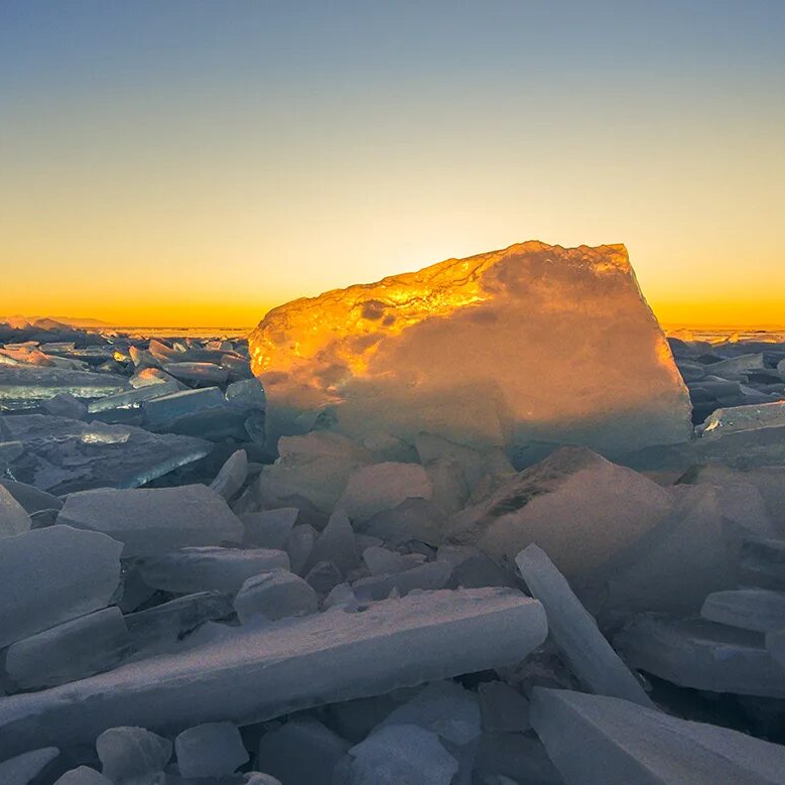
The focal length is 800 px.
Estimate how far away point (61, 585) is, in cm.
145.7
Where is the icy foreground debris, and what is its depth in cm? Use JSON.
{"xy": [263, 671], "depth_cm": 119.1}
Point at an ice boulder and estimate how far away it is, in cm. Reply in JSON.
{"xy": [478, 356], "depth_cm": 229.4}
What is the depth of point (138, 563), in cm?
165.8
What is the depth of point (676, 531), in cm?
149.5
